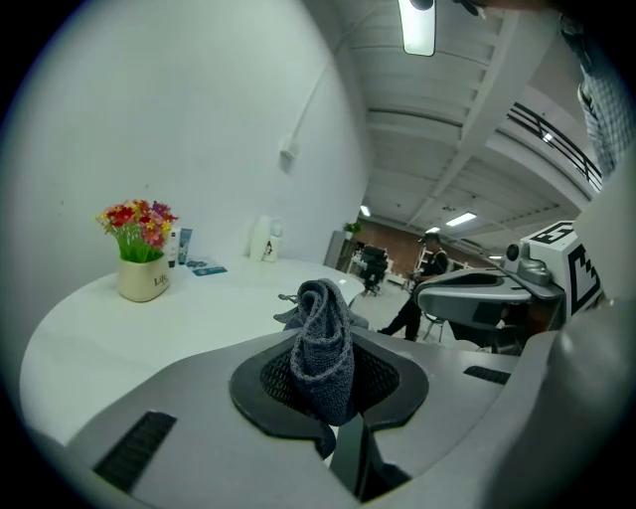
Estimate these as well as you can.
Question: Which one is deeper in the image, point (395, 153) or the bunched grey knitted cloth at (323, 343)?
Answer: point (395, 153)

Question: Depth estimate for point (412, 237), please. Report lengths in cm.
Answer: 404.4

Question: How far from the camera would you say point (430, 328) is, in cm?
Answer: 245.2

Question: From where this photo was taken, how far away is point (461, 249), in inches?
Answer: 152.7

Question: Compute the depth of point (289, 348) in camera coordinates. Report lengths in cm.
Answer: 7.4

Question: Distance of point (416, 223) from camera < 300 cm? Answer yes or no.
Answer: no

